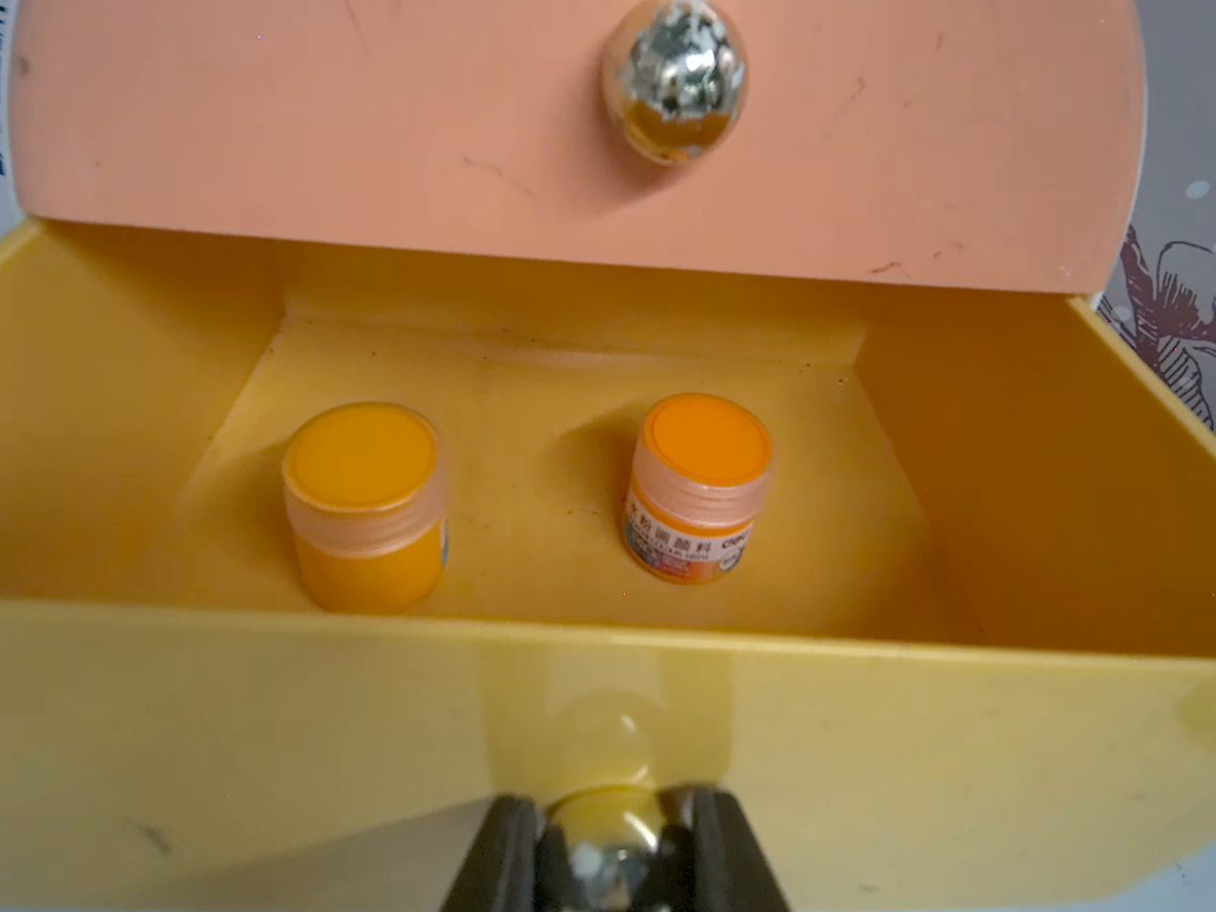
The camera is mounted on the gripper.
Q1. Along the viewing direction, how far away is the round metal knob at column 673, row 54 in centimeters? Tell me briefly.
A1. It's about 10.4 cm away.

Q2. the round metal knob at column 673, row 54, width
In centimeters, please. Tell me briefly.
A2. About 2.2 cm.

